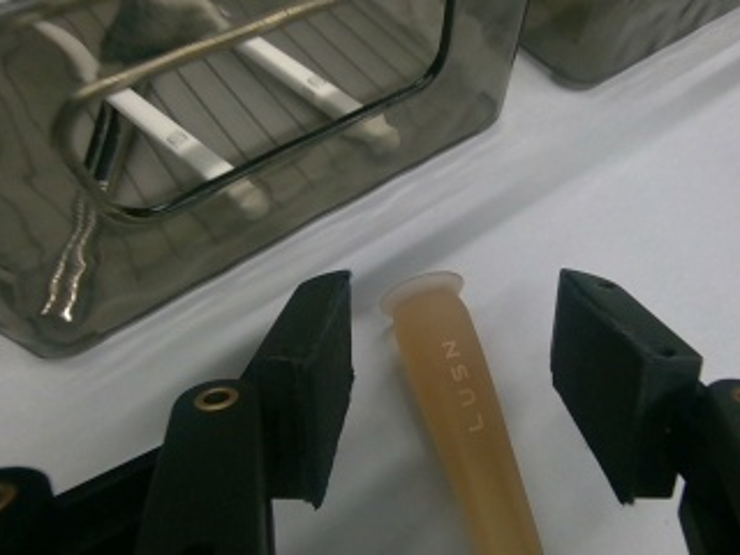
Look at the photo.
The surface at column 114, row 440 sits 12.1 cm from the camera.
Comparing how far the translucent amber handle near column 463, row 405 and the surface at column 512, row 336 are from the camera, the nearer is the translucent amber handle near column 463, row 405.
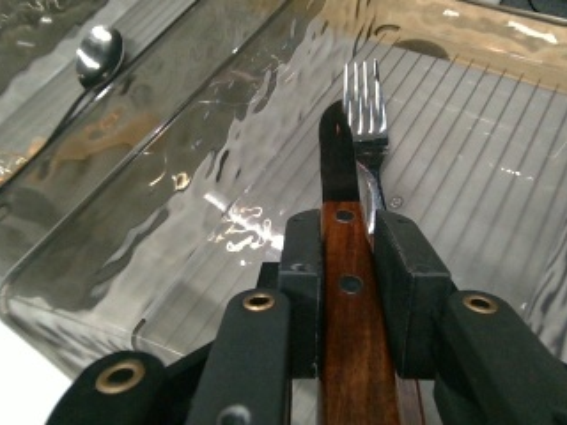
The fork near column 364, row 107 sits 21.2 cm from the camera.
Comparing how far the surface at column 337, row 73 and the surface at column 229, row 62 are from the camera, the nearer is the surface at column 229, row 62.
